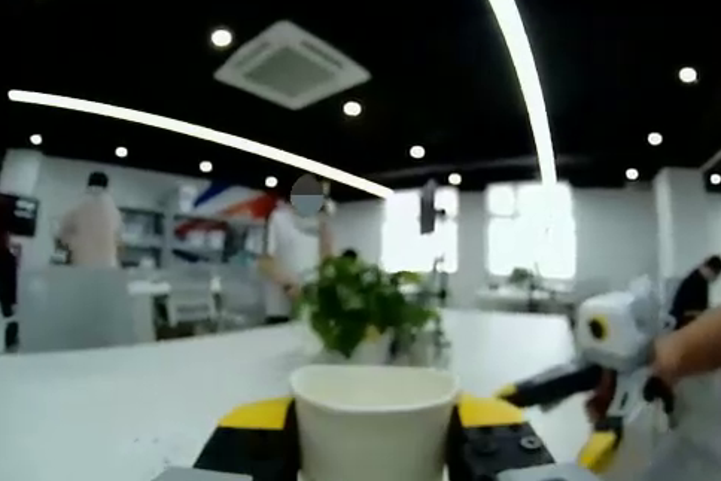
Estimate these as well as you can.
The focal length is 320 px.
Measure the width of the potted plant located at (362, 313) from the image. -> 297 mm.
